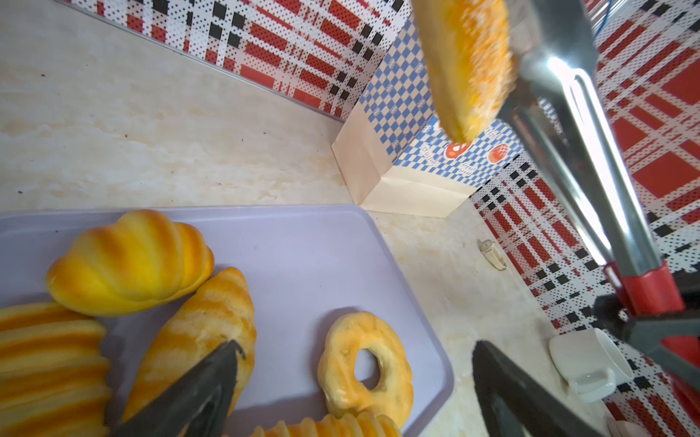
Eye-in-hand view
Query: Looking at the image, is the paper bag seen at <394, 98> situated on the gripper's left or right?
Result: right
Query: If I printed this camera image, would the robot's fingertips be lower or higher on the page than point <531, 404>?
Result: higher
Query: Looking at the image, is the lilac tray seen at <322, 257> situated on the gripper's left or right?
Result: left
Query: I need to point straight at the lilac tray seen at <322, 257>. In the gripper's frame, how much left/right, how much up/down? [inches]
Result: left by 1.5, down by 3.8
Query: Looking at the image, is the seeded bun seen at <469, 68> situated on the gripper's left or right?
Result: right
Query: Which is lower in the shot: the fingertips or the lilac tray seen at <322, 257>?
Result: the fingertips
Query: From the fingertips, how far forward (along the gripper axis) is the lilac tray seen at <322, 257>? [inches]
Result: 7.8
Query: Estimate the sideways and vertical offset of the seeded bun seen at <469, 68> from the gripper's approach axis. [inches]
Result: right by 2.5, up by 3.7
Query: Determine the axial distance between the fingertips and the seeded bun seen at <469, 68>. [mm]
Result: 88
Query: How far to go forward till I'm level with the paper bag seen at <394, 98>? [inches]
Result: 13.3
